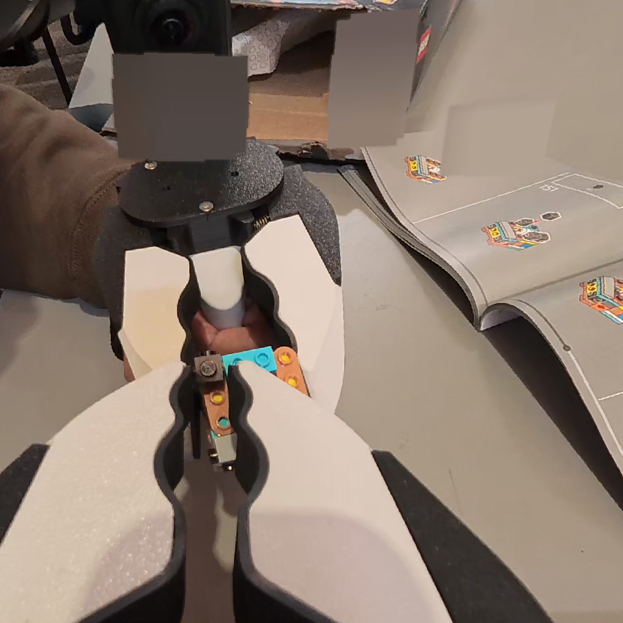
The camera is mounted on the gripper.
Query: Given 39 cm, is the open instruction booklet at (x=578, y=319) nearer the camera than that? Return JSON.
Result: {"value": true}
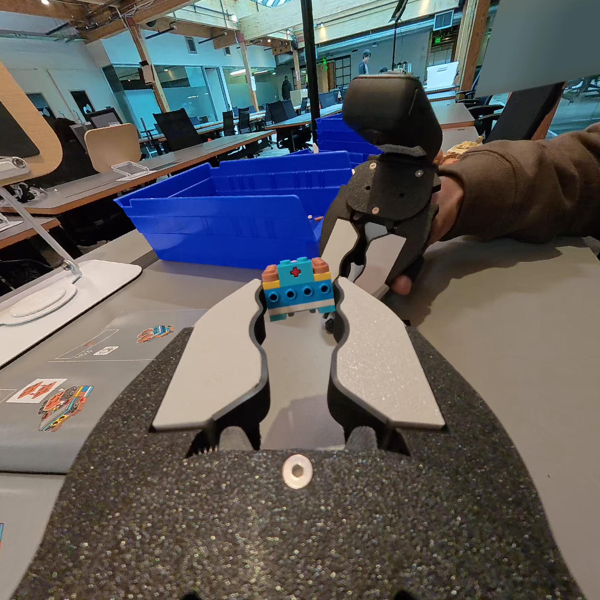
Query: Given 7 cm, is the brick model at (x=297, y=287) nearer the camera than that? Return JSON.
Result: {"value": false}
